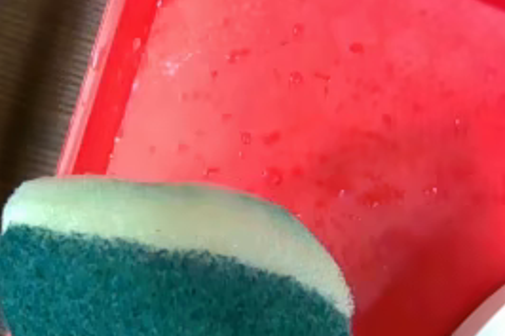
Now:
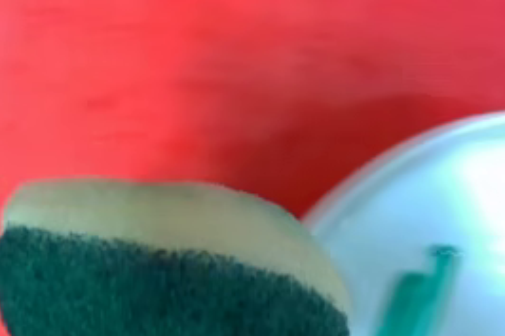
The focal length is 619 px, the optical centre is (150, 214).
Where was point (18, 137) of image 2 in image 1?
[194, 160]
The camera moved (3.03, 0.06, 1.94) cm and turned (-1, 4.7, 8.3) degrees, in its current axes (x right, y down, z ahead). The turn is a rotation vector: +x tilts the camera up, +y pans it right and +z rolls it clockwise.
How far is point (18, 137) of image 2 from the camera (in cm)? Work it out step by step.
In image 1: (194, 160)
Lens distortion: small
With the camera's turn undone = (194, 160) rotated by (1, -4.7, -8.3) degrees = (134, 147)
Shift in x = 134 - 18 = 116 px
Pixels from centre = 134 - 150 = -16 px
Depth = (focal length * move right - pixels from centre * move ahead) / shift = (619 * 3.03 - (-16) * 1.94) / 116 = (1875.57 - (-31.04)) / 116 = 1906.61 / 116 = 16.4 cm
